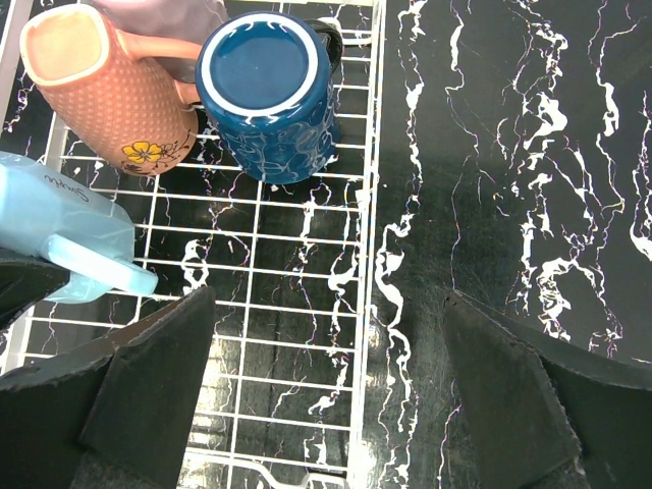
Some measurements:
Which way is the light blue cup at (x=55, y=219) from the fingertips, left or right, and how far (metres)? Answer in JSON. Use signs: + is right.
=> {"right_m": -0.150}
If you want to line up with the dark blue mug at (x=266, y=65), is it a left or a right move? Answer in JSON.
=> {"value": "left"}
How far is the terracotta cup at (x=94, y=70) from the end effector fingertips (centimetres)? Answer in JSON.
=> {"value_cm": 19.0}
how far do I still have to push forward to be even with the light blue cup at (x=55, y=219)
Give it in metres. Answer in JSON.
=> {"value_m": 0.073}
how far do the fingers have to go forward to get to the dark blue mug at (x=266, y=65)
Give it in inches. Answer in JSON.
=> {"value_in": 6.2}
